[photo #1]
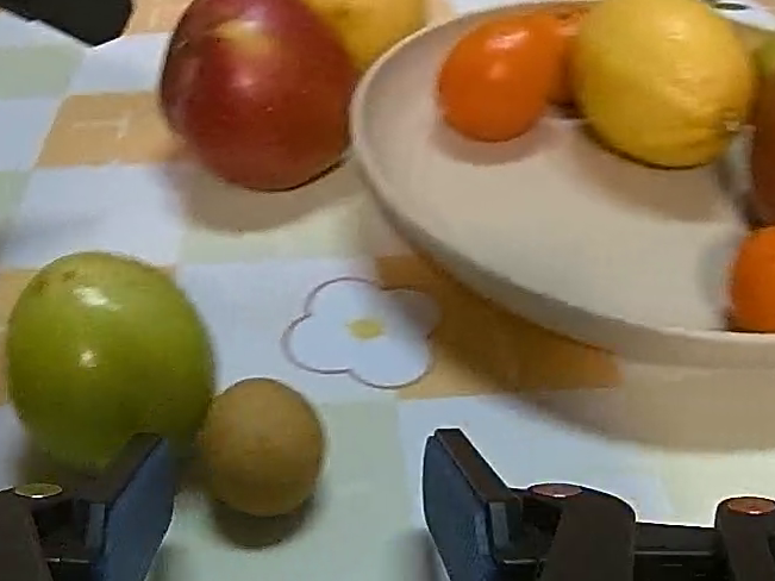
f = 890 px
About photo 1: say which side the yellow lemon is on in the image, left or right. right
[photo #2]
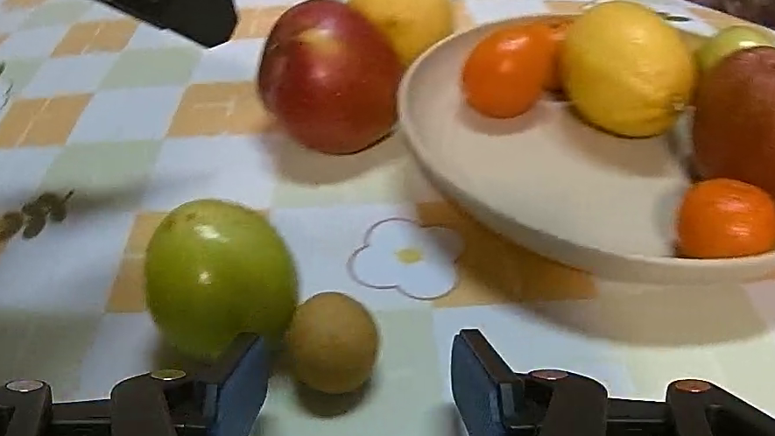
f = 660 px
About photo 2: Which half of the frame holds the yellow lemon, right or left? right
